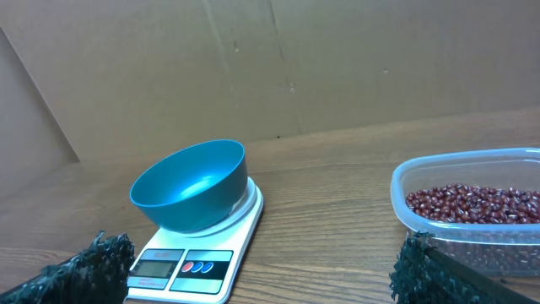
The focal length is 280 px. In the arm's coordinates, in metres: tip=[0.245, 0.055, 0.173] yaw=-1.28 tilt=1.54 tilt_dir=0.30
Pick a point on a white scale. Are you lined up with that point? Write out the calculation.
White scale: at (186, 265)
Going straight down, the gripper lands: below the image
Gap right in the image ≈ -0.149 m
Gap up in the image ≈ 0.169 m
Image right, in the arm's axes = (cos(yaw), sin(yaw)) = (cos(-1.28), sin(-1.28)) = (0.287, -0.958)
Image up, in the arm's axes = (-sin(yaw), cos(yaw)) = (0.958, 0.287)
Move = gap right × image right + gap up × image up = -0.149 × (0.287, -0.958) + 0.169 × (0.958, 0.287) = (0.119, 0.191) m
Goal = tip + move = (0.245, 0.055) + (0.119, 0.191) = (0.364, 0.246) m
Distance to move = √(0.119² + 0.191²) = 0.225 m
Lined up (within 0.02 m)? 0.225 ≥ 0.02, so no
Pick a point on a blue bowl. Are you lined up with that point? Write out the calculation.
Blue bowl: at (177, 207)
Going straight down, the gripper lands: below the image
Gap right in the image ≈ -0.134 m
Gap up in the image ≈ 0.184 m
Image right, in the arm's axes = (cos(yaw), sin(yaw)) = (cos(-1.28), sin(-1.28)) = (0.287, -0.958)
Image up, in the arm's axes = (-sin(yaw), cos(yaw)) = (0.958, 0.287)
Move = gap right × image right + gap up × image up = -0.134 × (0.287, -0.958) + 0.184 × (0.958, 0.287) = (0.138, 0.181) m
Goal = tip + move = (0.245, 0.055) + (0.138, 0.181) = (0.383, 0.236) m
Distance to move = √(0.138² + 0.181²) = 0.228 m
Lined up (within 0.02 m)? 0.228 ≥ 0.02, so no
